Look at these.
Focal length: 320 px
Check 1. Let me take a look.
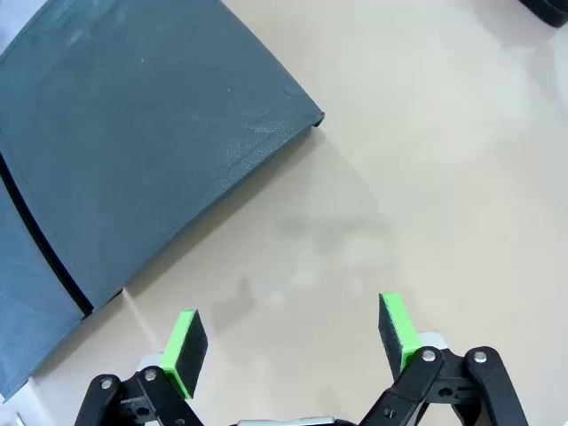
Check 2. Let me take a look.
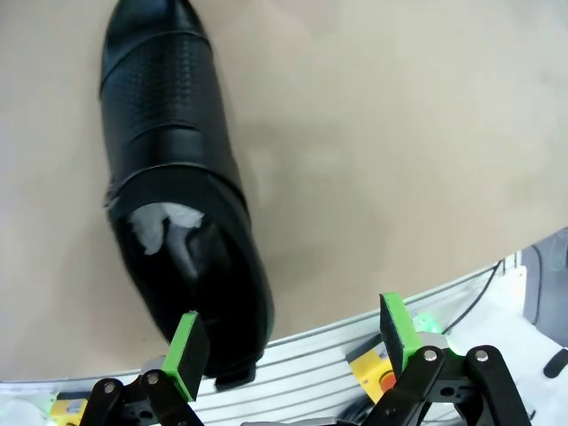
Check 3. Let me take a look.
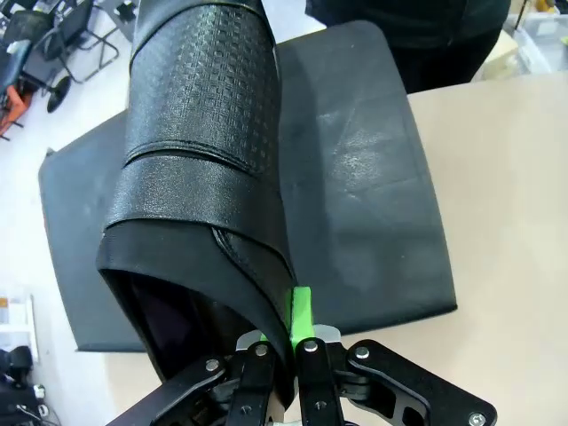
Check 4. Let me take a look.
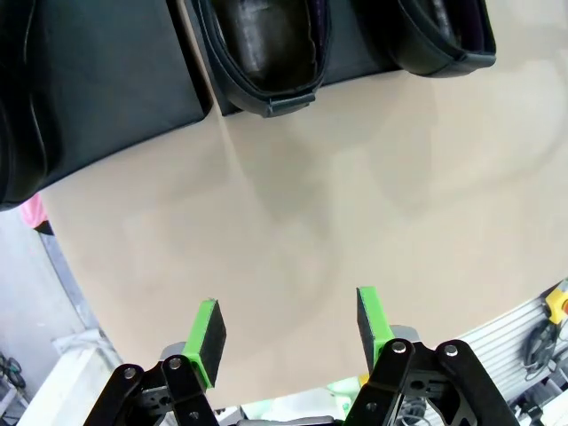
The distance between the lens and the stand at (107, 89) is 21.8 cm.
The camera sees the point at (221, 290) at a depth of 35.7 cm.
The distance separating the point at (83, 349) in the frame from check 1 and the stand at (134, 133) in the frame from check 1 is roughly 23.4 cm.
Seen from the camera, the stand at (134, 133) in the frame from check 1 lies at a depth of 19.3 cm.
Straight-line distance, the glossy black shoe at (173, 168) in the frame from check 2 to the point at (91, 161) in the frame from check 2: 12.4 cm.
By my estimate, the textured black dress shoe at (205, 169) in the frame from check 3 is 10.7 cm from the camera.
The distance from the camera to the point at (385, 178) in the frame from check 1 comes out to 24.1 cm.
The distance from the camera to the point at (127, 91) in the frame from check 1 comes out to 19.0 cm.
